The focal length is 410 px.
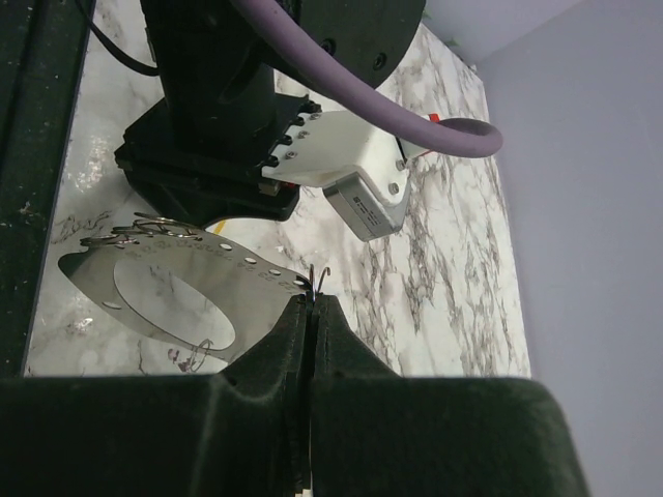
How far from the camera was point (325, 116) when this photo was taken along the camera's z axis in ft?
0.733

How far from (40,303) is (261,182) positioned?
0.156 meters

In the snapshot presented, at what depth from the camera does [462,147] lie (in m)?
0.122

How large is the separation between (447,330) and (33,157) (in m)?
0.466

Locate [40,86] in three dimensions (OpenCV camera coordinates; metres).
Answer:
(-0.196, -0.110, 0.268)

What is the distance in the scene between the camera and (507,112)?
0.826 metres

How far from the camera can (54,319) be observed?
23.9 cm

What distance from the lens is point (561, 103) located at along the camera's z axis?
74.7 centimetres

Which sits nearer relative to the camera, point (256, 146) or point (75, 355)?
point (256, 146)

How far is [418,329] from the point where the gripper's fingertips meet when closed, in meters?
0.362

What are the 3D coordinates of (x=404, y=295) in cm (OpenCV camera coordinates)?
(8.3, 5.3, 48.5)

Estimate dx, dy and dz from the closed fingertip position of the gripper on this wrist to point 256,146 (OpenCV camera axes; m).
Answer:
(-0.034, -0.073, 0.058)

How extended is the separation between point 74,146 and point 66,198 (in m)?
0.038

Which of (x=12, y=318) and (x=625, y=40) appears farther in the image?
(x=625, y=40)

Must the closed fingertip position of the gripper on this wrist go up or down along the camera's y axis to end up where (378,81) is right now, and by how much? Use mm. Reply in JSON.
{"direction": "up", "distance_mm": 80}

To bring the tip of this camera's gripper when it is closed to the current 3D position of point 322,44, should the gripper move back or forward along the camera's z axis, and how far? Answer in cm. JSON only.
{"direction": "back", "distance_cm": 3.0}

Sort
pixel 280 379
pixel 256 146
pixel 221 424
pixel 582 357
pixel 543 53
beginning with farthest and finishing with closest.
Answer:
pixel 543 53
pixel 582 357
pixel 256 146
pixel 280 379
pixel 221 424

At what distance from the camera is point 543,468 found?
0.093 ft

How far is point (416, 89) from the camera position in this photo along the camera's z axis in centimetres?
63.8

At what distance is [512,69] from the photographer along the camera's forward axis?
0.832 m

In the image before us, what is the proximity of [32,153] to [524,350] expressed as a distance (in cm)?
70.9

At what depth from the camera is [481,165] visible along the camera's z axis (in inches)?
29.31

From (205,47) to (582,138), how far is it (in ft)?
2.427

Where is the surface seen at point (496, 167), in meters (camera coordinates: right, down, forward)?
(0.319, -0.166, 0.797)

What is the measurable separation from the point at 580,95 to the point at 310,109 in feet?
2.282

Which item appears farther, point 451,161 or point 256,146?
point 451,161

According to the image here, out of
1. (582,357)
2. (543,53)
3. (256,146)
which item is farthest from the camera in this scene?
(543,53)
